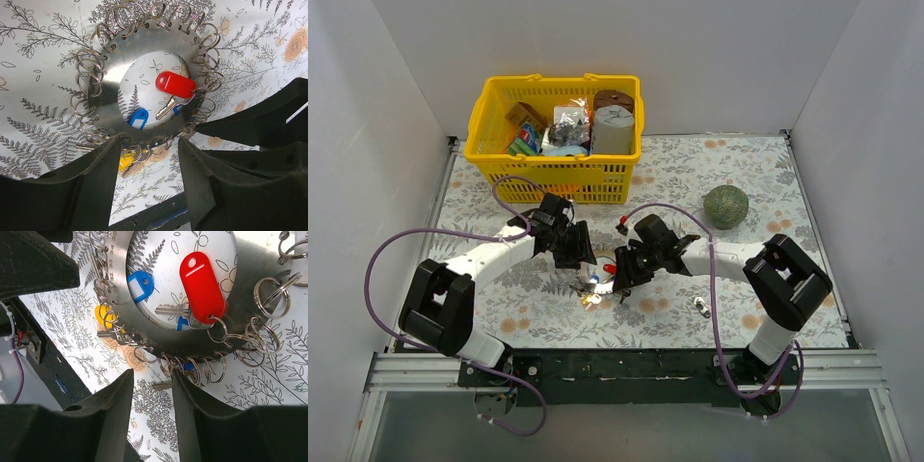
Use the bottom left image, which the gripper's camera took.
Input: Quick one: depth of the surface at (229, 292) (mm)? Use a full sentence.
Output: From where the picture was taken, the surface at (229, 292) is about 121 millimetres away.
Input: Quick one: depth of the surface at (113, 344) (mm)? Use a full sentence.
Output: From where the picture was taken, the surface at (113, 344) is about 207 millimetres away.
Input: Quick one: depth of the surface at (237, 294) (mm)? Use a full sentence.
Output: From where the picture was taken, the surface at (237, 294) is about 115 millimetres away.
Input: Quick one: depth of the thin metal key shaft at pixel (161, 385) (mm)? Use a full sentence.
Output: From where the picture was taken, the thin metal key shaft at pixel (161, 385) is about 181 millimetres away.
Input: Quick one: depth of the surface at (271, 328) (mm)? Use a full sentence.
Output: From where the picture was taken, the surface at (271, 328) is about 113 millimetres away.
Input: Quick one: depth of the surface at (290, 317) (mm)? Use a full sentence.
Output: From where the picture was taken, the surface at (290, 317) is about 106 millimetres away.
